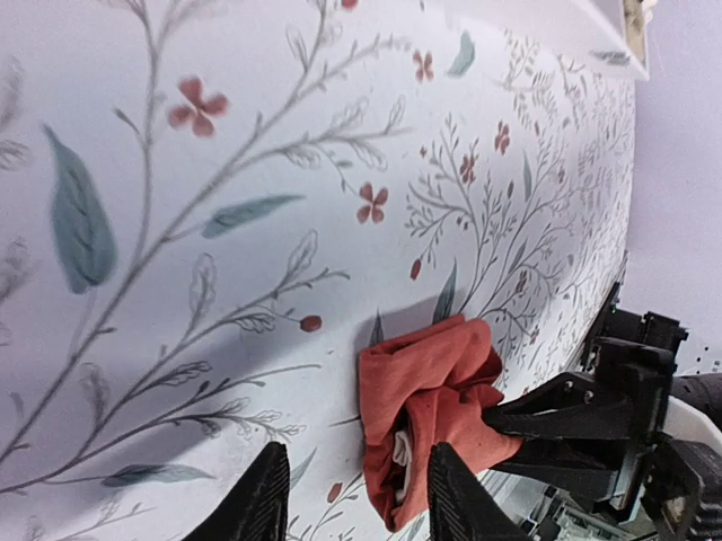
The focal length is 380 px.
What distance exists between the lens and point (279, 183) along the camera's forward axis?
9.6 centimetres

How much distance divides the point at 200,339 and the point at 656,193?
771 millimetres

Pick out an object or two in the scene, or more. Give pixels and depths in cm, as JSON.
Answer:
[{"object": "underwear", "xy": [436, 382], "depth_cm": 15.0}]

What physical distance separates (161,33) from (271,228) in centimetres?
5.6

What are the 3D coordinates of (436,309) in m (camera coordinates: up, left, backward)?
(-0.019, -0.033, -0.161)

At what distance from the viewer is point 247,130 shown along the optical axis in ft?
0.284

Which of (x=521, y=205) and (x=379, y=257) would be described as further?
(x=521, y=205)

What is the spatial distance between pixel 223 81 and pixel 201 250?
1.58 inches

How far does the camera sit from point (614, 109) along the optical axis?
14.14 inches

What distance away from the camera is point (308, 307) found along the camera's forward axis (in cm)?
11.2

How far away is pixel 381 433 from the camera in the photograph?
0.445ft

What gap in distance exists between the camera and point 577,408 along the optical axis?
15.4 centimetres

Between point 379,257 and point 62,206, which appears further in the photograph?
point 379,257

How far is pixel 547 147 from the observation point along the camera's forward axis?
216mm

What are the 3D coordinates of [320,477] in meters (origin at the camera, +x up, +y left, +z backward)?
(-0.084, 0.014, -0.135)

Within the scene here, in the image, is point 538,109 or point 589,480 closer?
point 589,480

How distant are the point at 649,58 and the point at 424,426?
728 millimetres

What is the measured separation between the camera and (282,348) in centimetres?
10.9
